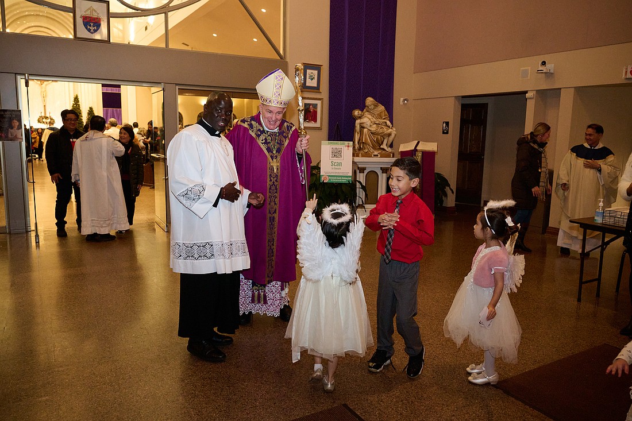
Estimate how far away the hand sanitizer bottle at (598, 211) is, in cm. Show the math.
Edge pixels: (601, 198), (597, 222)
True span: about 22.0 cm
Span in the image = sqrt((601 - 597)^2 + (222 - 198)^2) = 24 px
Focal length: about 470 px
Distance from the camera = focal length * true span / span in the image = 470 * 22.0 / 24 = 430.8 cm
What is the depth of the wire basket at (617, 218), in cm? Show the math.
Edge pixels: (603, 217), (627, 217)
True span: about 21.5 cm
Span in the image = 627 - 603 = 24 px
Distance from the camera = focal length * true span / span in the image = 470 * 21.5 / 24 = 421.0 cm
